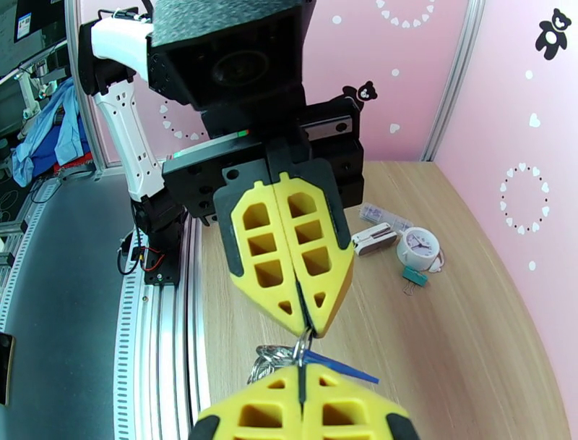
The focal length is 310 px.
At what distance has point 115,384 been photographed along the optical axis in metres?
0.36

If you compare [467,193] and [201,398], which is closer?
[201,398]

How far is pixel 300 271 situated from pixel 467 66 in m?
0.92

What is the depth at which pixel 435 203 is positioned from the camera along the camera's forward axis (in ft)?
2.49

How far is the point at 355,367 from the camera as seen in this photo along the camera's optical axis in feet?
1.48

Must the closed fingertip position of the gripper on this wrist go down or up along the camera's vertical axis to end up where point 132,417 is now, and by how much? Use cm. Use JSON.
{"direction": "down", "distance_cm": 24.1}

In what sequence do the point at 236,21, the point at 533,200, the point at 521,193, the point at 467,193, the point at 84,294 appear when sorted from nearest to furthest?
the point at 236,21 < the point at 84,294 < the point at 533,200 < the point at 521,193 < the point at 467,193

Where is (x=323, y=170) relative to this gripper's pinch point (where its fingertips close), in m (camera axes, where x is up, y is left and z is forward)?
(0.073, -0.008, 0.039)

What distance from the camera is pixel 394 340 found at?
1.601 ft

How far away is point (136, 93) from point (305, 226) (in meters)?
0.74

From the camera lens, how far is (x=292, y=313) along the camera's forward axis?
116 mm

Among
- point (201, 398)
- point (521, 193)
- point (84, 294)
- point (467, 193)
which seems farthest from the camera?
point (467, 193)

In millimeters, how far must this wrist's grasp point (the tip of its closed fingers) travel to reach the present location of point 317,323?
28

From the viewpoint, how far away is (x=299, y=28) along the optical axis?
7.1cm

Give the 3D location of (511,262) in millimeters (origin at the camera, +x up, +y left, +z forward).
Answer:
(-87, -534, 616)

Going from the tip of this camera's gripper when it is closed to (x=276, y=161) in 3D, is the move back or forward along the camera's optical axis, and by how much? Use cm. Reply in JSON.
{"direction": "forward", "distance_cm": 4.1}

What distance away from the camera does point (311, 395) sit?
71 mm

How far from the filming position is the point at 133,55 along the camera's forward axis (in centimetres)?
24.5

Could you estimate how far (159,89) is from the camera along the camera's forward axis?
0.737ft

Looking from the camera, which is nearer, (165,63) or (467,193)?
(165,63)

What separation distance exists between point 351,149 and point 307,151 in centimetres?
3.8

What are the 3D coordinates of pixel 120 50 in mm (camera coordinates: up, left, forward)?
(206, 209, 254)

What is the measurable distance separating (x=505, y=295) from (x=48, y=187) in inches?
49.26

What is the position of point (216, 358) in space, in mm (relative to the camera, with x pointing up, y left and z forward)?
(-205, 131, 434)

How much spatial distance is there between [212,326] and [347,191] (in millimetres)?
391

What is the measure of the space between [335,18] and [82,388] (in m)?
0.94

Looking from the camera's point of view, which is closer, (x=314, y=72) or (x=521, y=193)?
(x=521, y=193)
